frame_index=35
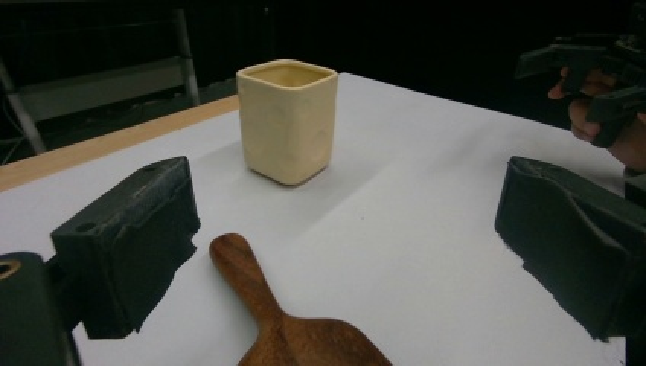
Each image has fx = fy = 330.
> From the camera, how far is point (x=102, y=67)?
I'd say 55.9 in.
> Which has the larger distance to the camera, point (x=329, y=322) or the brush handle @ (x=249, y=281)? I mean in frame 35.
Farther: the brush handle @ (x=249, y=281)
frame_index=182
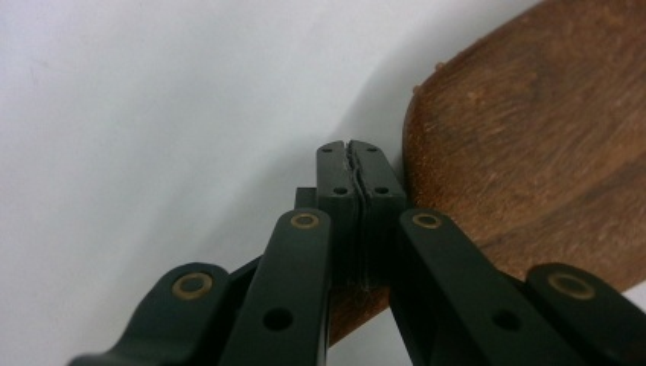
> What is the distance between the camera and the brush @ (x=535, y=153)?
I'd estimate 4.4 in.
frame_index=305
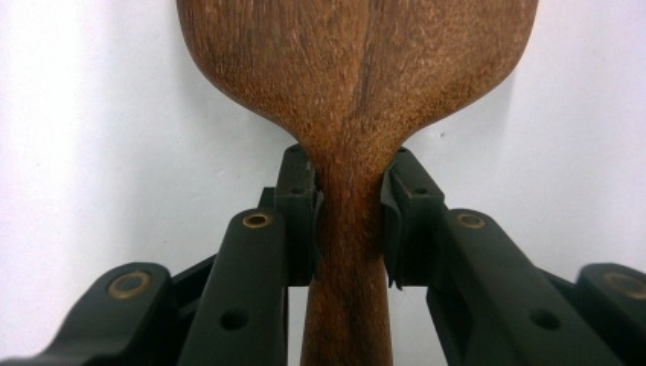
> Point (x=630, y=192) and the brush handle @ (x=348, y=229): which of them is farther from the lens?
I'd go with point (x=630, y=192).
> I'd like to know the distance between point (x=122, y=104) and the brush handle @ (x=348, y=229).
That's roughly 3.3 in.
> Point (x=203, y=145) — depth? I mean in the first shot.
It's about 16.6 in away.
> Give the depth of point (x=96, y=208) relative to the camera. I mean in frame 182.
About 4.1 in from the camera.
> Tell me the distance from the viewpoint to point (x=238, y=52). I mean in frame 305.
About 2.6 in from the camera.
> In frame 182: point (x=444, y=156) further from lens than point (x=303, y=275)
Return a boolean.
true
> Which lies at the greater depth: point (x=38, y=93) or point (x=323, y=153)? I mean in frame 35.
It would be point (x=38, y=93).
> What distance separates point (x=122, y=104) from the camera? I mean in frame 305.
Looks like 4.1 in.
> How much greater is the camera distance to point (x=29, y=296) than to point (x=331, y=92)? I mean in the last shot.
Point (x=29, y=296) is farther by 1.6 in.
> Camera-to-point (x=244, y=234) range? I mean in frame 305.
About 2.6 in.
